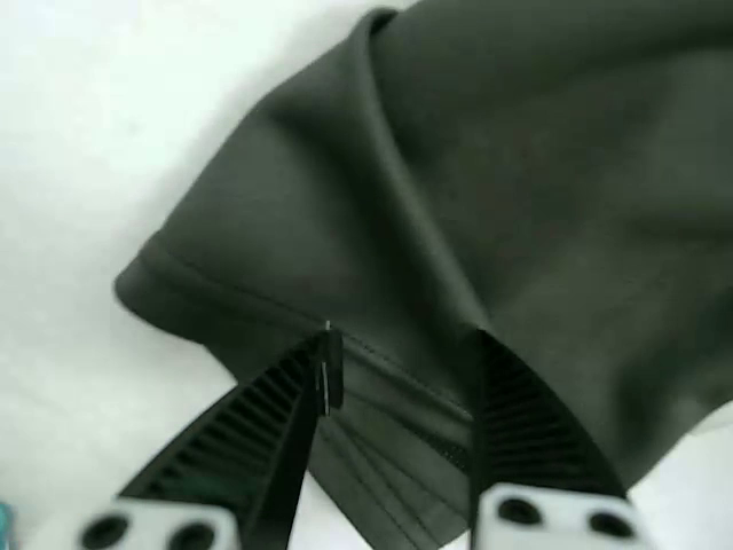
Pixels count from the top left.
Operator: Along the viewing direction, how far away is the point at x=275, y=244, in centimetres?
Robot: It's roughly 14.0 cm from the lens.
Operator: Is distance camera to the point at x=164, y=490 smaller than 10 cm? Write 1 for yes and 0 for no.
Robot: 1
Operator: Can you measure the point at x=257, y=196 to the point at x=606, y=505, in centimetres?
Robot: About 10.3 cm apart.
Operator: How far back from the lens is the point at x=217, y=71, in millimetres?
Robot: Close to 142 mm.
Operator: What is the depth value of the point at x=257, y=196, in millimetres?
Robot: Its depth is about 138 mm.
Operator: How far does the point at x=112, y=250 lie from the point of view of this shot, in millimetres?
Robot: Estimated at 154 mm.
